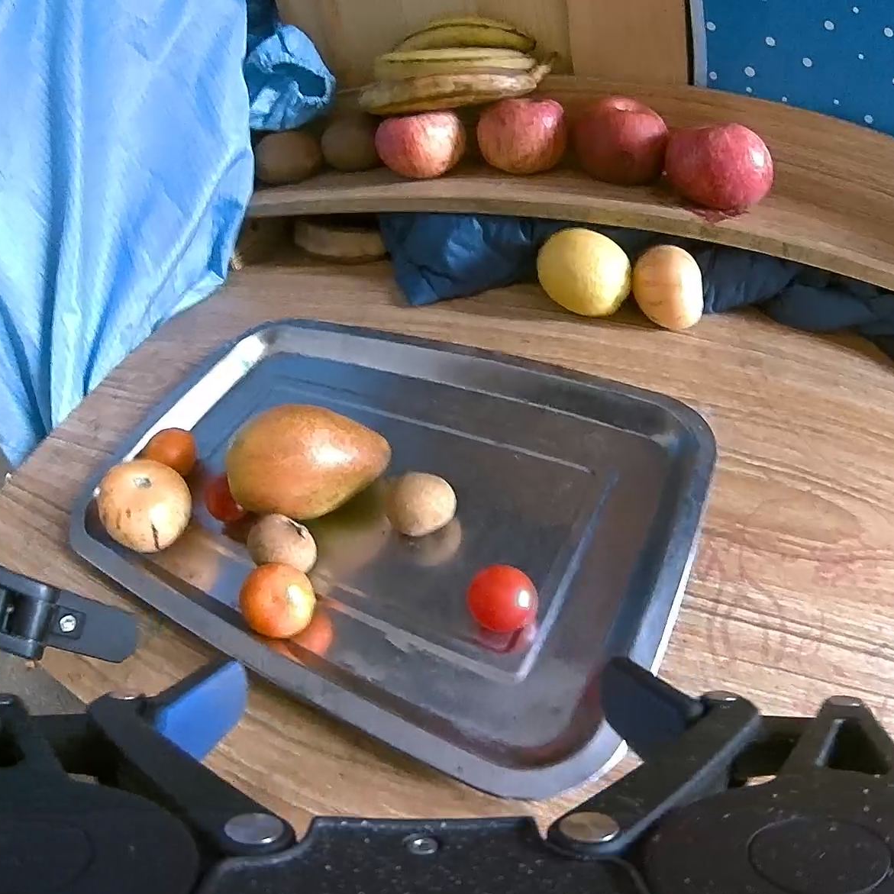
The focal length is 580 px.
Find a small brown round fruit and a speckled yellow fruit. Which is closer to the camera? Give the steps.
Small brown round fruit: at (278, 539), depth: about 22.7 cm
Speckled yellow fruit: at (583, 266), depth: about 29.6 cm
Compare the depths: 22.7 < 29.6
Closer: small brown round fruit
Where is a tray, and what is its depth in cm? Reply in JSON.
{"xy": [579, 480], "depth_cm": 25.3}
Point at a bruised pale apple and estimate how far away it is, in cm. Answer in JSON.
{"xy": [520, 136], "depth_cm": 30.5}
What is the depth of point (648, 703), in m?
0.102
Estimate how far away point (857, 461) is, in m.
0.228
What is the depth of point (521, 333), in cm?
33.1
